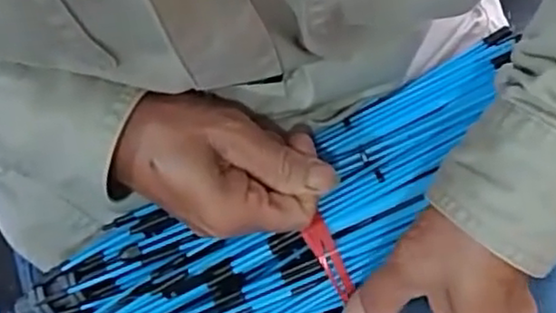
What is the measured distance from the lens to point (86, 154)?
0.297 meters

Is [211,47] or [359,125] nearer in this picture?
[211,47]

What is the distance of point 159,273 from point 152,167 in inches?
3.06

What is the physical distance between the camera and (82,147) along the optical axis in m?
0.295

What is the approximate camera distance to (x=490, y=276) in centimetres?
27.9

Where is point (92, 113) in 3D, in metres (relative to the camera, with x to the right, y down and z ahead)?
(-0.076, -0.018, 0.292)

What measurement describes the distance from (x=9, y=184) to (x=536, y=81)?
316mm

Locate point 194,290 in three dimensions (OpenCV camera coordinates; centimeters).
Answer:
(-4.1, 6.8, 34.6)

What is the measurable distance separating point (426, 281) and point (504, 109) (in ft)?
0.274

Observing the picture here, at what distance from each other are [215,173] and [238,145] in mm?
17

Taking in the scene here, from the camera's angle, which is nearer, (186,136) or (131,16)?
(131,16)

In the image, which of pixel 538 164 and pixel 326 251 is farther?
pixel 326 251

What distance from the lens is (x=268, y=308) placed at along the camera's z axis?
13.79 inches

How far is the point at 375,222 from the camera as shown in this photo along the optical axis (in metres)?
0.344

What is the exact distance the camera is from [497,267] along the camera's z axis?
0.277 meters

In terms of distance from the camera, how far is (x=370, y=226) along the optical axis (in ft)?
1.126

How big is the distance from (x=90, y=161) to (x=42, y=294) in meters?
0.121

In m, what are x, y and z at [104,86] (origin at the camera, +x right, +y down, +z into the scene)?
(-0.072, -0.030, 0.299)

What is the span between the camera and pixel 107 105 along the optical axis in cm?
29.3

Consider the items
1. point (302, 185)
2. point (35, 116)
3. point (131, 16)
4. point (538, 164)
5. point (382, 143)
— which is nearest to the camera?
point (131, 16)

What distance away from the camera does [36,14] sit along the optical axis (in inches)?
9.17

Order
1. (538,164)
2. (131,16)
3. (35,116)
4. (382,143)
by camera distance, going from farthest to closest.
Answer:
1. (382,143)
2. (35,116)
3. (538,164)
4. (131,16)

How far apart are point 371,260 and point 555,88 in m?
0.131
